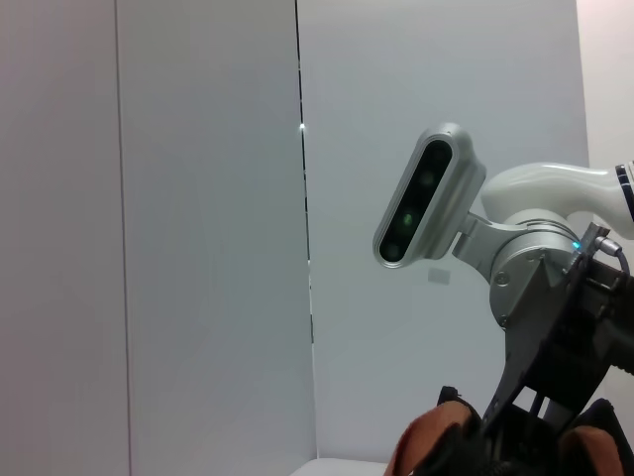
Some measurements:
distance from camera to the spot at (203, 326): 69.9cm
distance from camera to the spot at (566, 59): 81.1cm
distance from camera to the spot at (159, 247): 63.8cm
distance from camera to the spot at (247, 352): 78.0cm
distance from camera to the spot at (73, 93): 54.6cm
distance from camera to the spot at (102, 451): 55.5cm
